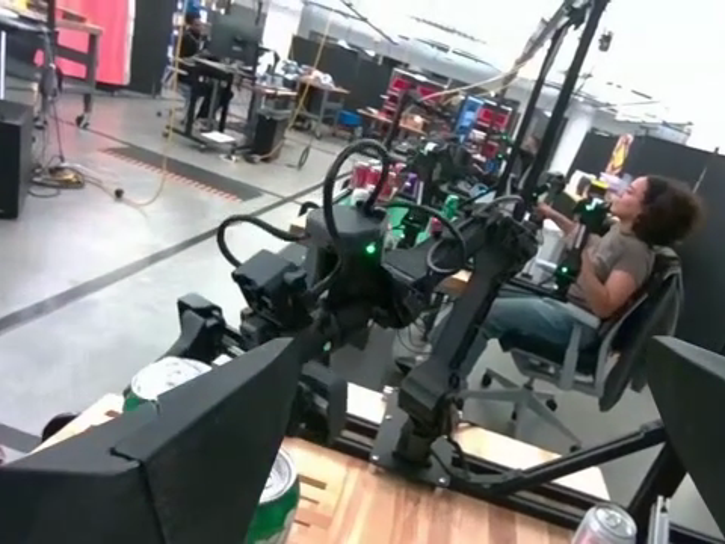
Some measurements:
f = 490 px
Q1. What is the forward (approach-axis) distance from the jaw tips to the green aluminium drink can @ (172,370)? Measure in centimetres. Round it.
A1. 22 cm in the pointing direction.

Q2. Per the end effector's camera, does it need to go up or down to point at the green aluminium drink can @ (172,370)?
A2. Down, toward the green aluminium drink can @ (172,370).

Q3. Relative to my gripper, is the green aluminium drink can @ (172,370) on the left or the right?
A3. Going by the photo, left.

